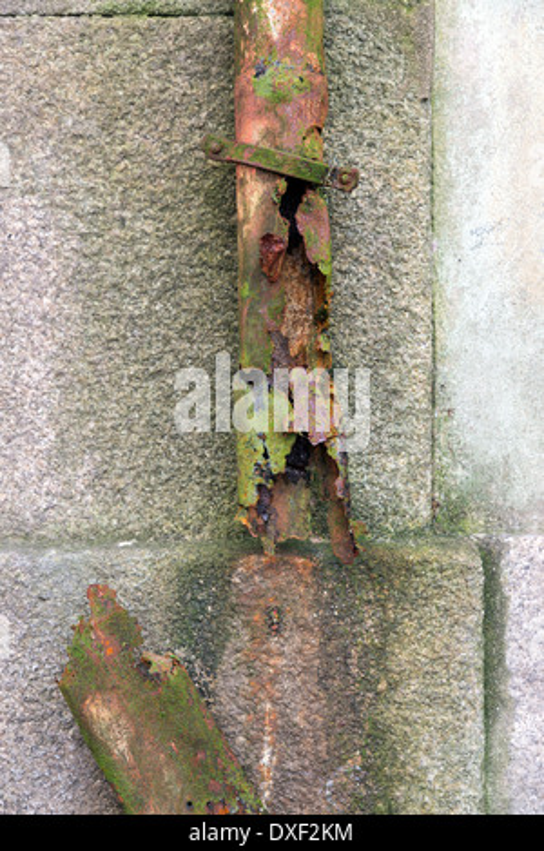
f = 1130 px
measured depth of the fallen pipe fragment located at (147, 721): 120 cm
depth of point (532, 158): 136 cm
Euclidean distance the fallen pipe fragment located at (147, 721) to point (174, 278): 49 cm
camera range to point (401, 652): 129 cm
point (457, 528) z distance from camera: 135 cm
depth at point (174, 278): 131 cm
